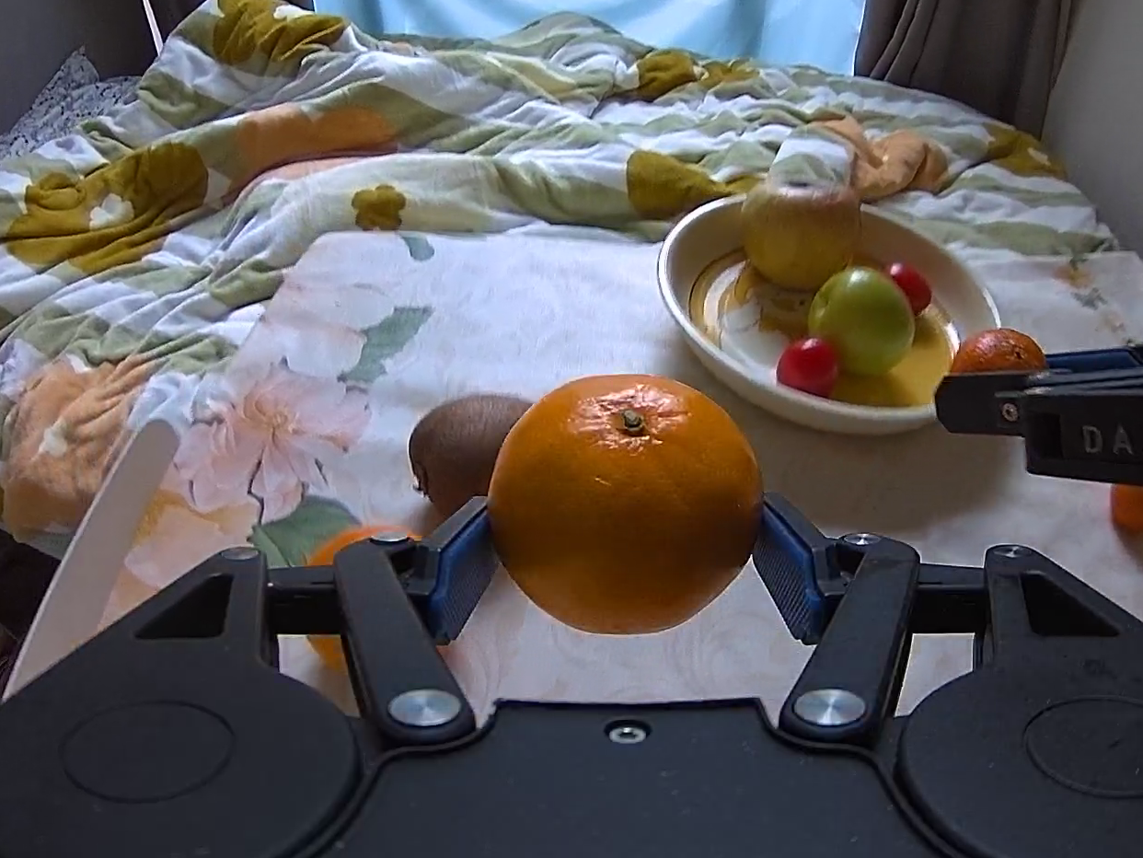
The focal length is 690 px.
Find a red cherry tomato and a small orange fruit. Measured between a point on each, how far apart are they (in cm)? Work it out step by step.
Red cherry tomato: at (809, 365), depth ≈ 31.1 cm
Small orange fruit: at (625, 490), depth ≈ 11.6 cm
Difference in the image plane ≈ 8.6 cm
Depth difference = 31.1 - 11.6 = 19.5 cm
Straight-line distance = sqrt(difference in the image plane^2 + depth difference^2) = sqrt(8.6^2 + 19.5^2) = 21.3 cm
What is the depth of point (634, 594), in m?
0.117
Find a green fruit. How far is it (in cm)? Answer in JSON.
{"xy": [860, 311], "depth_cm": 31.6}
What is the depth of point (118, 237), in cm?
72.4
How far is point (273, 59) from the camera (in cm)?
90.1
